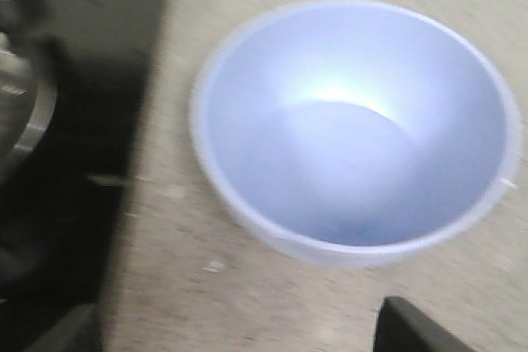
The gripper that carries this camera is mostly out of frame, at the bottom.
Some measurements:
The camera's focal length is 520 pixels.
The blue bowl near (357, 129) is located 0.225 m from the end effector's fingertips.
